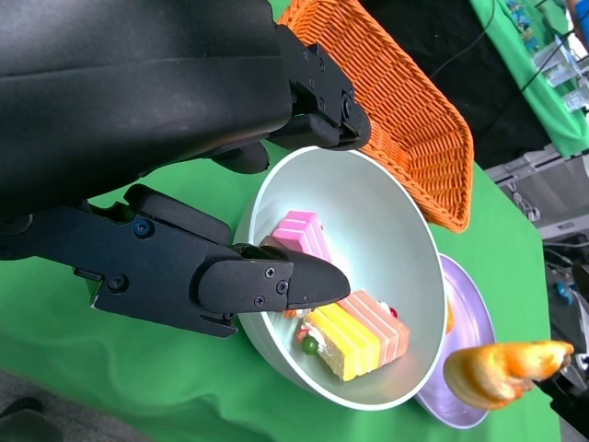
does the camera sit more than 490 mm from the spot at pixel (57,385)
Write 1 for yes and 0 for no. 0
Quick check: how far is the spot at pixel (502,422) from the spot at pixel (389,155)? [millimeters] 389 mm
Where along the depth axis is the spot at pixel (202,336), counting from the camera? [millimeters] 283 mm
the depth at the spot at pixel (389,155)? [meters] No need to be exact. 0.50 m
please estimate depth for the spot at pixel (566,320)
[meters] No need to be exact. 1.23 m
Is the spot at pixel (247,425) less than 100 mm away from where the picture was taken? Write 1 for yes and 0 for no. 0
